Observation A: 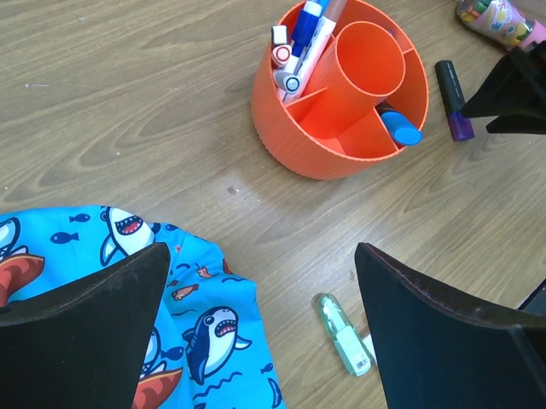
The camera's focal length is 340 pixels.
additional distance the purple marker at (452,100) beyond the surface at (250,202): 8.5 cm
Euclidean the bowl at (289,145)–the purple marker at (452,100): 26.4 cm
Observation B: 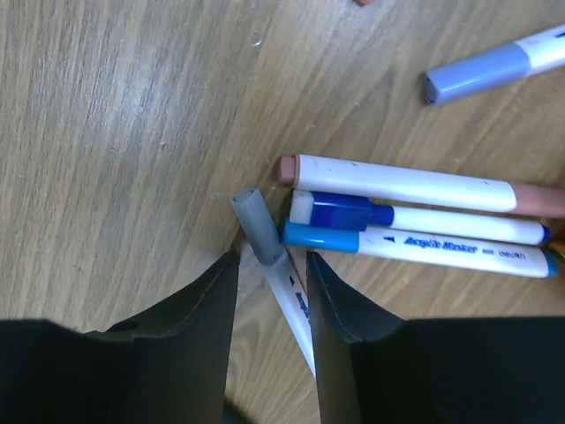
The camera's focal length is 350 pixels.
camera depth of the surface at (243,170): 13.5 cm
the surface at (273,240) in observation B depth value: 13.9 cm
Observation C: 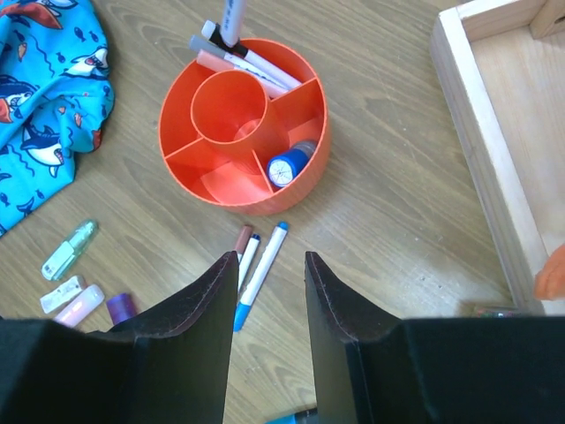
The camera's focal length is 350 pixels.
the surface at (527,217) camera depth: 27.7 cm
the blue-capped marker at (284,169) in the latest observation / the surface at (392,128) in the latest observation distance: 14.8 cm
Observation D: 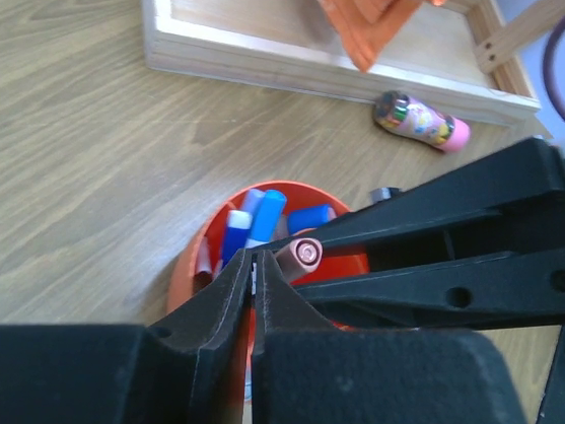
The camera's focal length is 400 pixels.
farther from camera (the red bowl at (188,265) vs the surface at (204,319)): the red bowl at (188,265)
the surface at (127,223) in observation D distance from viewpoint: 31.5 cm
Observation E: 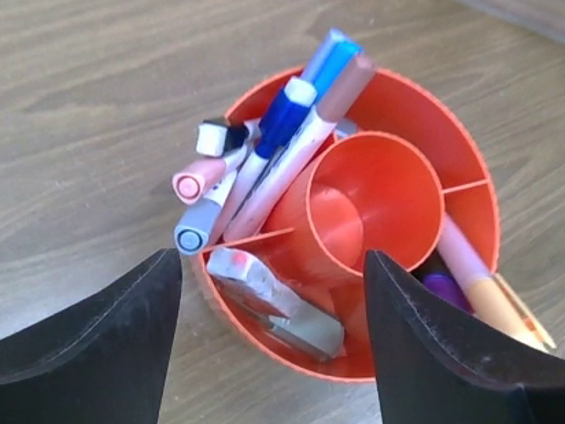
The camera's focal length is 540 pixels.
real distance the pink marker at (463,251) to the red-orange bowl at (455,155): 5.8 cm
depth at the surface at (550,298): 37.1 cm
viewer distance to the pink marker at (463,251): 24.9 cm
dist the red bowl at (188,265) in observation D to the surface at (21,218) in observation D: 14.1 cm
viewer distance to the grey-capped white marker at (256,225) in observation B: 13.4 cm
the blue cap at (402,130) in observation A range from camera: 26.8 cm
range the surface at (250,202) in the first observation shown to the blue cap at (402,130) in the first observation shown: 15.3 cm
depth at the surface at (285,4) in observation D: 48.7 cm
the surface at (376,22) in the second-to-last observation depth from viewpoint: 35.8 cm
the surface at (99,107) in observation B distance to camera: 12.2 cm
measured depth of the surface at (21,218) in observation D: 28.1 cm
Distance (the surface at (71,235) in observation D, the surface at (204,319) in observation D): 25.3 cm
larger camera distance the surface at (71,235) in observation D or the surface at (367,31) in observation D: the surface at (367,31) in observation D
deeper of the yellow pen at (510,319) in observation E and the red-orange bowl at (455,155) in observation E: the red-orange bowl
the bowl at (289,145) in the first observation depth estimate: 28.1 cm
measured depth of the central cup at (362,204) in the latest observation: 29.2 cm
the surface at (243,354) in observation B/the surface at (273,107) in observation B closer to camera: the surface at (273,107) in observation B
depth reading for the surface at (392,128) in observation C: 36.2 cm
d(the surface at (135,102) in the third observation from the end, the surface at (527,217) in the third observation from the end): 43.5 cm
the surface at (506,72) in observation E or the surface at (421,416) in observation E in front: the surface at (421,416) in observation E
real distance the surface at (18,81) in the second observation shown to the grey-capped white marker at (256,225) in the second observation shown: 9.6 cm
